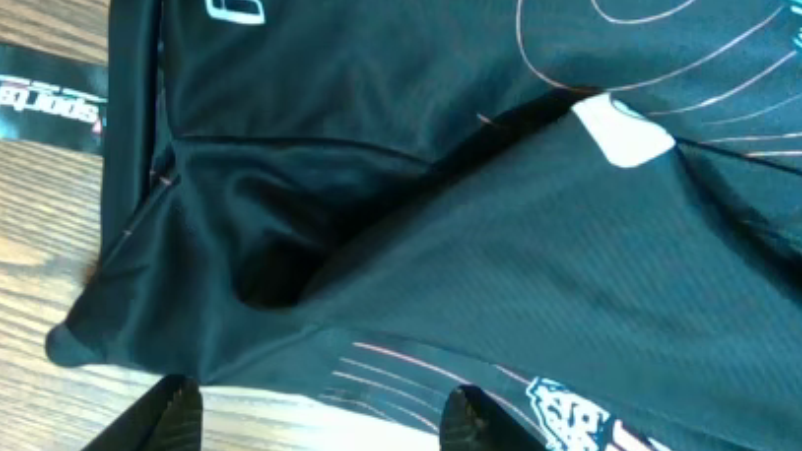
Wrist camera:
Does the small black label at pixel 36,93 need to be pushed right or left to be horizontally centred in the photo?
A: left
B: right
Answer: B
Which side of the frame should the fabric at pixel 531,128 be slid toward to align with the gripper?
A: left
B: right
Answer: A
